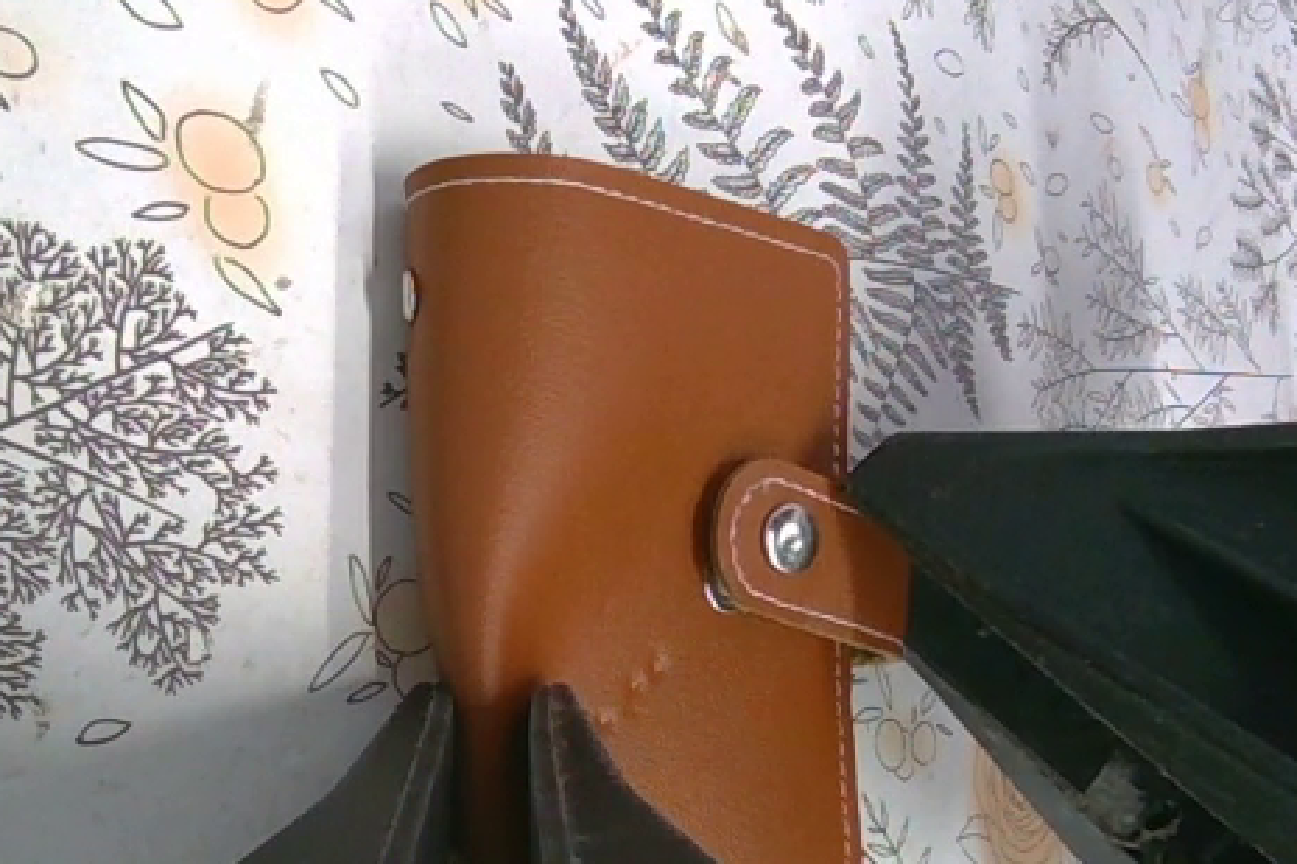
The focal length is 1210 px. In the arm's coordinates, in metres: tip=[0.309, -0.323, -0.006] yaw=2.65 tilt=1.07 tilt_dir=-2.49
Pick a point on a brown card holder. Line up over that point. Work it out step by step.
Brown card holder: pixel (627, 334)
Going straight down, the gripper lands at: (450, 705)
Error right in the image ≈ 0.015 m
Error up in the image ≈ 0.048 m
Image right, in the arm's axes = (cos(yaw), sin(yaw)) = (cos(2.65), sin(2.65)) = (-0.882, 0.472)
Image up, in the arm's axes = (-sin(yaw), cos(yaw)) = (-0.472, -0.882)
Move = error right * image right + error up * image up = 0.015 * (-0.882, 0.472) + 0.048 * (-0.472, -0.882) = (-0.036, -0.035) m
New position = tip + move = (0.309, -0.323) + (-0.036, -0.035) = (0.273, -0.358) m
Distance to move = sqrt((-0.036)^2 + (-0.035)^2) = 0.050 m
Lined up already (within 0.02 m)? 0.050 >= 0.02, so no
